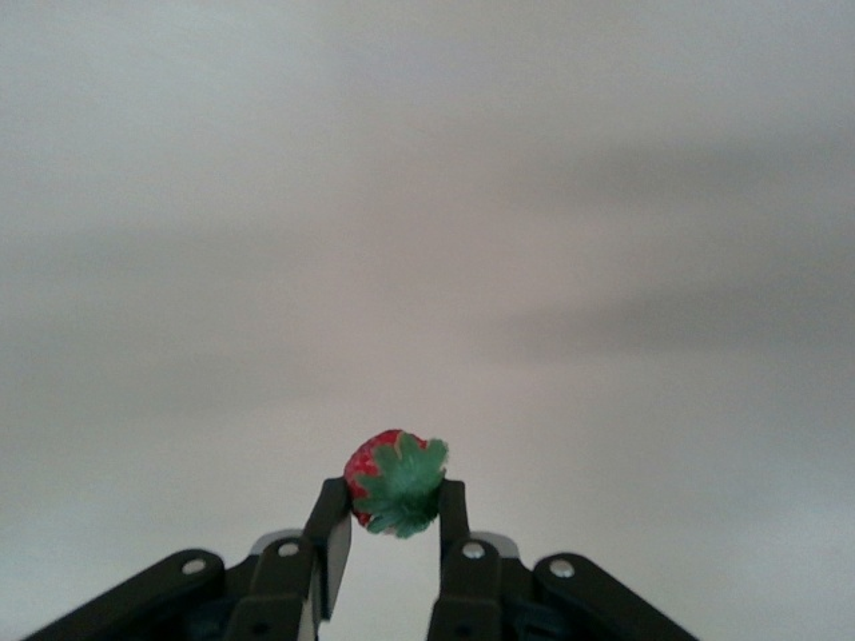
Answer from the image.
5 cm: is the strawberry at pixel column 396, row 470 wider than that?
No
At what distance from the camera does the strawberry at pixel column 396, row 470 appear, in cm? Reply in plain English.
The range from the camera to the strawberry at pixel column 396, row 470 is 15.0 cm.
